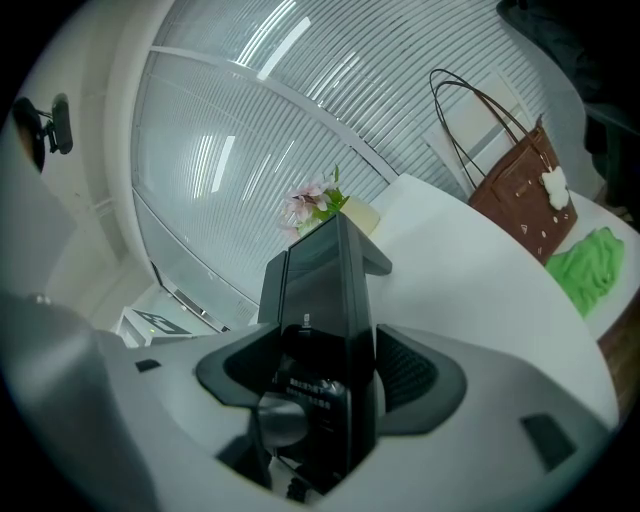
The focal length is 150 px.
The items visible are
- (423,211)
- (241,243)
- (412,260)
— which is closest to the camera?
(412,260)

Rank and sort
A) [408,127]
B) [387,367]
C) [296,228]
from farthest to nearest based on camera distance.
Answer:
1. [408,127]
2. [296,228]
3. [387,367]

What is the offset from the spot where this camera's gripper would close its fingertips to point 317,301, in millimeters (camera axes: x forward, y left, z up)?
(3, -1, 15)

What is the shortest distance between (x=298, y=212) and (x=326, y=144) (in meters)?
0.29

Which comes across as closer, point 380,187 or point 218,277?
point 380,187

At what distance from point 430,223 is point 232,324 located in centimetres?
179.4

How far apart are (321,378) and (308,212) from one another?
0.731ft

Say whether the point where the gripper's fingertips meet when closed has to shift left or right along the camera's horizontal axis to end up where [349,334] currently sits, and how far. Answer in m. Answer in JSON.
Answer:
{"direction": "right", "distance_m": 0.022}

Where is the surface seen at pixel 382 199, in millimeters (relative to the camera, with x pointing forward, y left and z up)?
(364, -145, 132)

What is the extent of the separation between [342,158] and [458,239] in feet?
1.33

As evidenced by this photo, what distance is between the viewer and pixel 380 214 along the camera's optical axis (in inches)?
12.29

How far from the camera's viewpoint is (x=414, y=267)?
143 millimetres

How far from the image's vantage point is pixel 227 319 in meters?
1.30

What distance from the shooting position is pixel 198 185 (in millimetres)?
547

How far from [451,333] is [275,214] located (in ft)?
1.95

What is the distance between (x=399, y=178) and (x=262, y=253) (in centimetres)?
63.0

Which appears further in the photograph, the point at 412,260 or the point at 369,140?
the point at 369,140

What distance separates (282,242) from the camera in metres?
0.63

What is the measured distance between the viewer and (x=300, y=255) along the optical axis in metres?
0.14

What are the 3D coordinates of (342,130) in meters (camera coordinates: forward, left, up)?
(0.344, -0.045, 0.325)

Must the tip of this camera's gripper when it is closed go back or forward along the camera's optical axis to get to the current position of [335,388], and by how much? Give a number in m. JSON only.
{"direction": "back", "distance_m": 0.032}

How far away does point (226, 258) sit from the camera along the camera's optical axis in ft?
2.53

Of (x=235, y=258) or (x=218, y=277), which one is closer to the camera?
(x=235, y=258)

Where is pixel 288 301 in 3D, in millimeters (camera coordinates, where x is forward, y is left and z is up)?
(125, 32, -44)

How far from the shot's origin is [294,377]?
0.307 feet

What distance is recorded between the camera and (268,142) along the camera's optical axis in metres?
0.42

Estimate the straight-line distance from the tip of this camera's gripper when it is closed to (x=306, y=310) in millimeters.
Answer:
12
